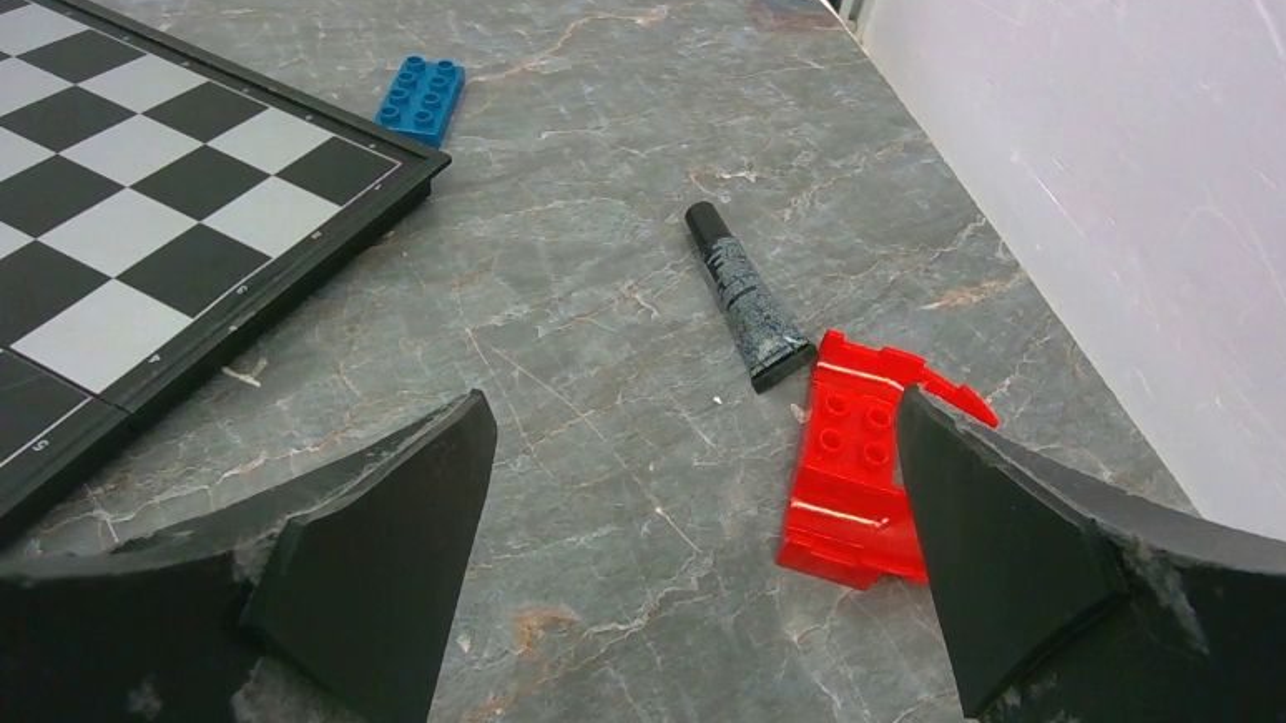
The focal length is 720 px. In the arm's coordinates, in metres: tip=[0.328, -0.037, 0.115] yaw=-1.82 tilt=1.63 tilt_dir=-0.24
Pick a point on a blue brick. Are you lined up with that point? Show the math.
Blue brick: pixel (419, 97)
Going straight down, the gripper lands at: (642, 603)
Offset right in the image ≈ -0.129 m
Offset up in the image ≈ 0.244 m
Image right, in the arm's axes = (cos(yaw), sin(yaw)) = (cos(-1.82), sin(-1.82)) = (-0.247, -0.969)
Image up, in the arm's axes = (-sin(yaw), cos(yaw)) = (0.969, -0.247)
Move = offset right × image right + offset up × image up = -0.129 × (-0.247, -0.969) + 0.244 × (0.969, -0.247) = (0.268, 0.065) m
Target = tip + move = (0.328, -0.037) + (0.268, 0.065) = (0.596, 0.028) m
Length of the move = √(0.268² + 0.065²) = 0.276 m
Lined up (within 0.02 m)? 0.276 ≥ 0.02, so no
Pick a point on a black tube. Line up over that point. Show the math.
Black tube: pixel (745, 295)
Going straight down, the gripper lands at: (642, 603)
Offset right in the image ≈ 0.033 m
Offset up in the image ≈ 0.124 m
Image right, in the arm's axes = (cos(yaw), sin(yaw)) = (cos(-1.82), sin(-1.82)) = (-0.247, -0.969)
Image up, in the arm's axes = (-sin(yaw), cos(yaw)) = (0.969, -0.247)
Move = offset right × image right + offset up × image up = 0.033 × (-0.247, -0.969) + 0.124 × (0.969, -0.247) = (0.112, -0.063) m
Target = tip + move = (0.328, -0.037) + (0.112, -0.063) = (0.440, -0.100) m
Length of the move = √(0.112² + (-0.063)²) = 0.129 m
Lined up to begin with (within 0.02 m)? 0.129 ≥ 0.02, so no
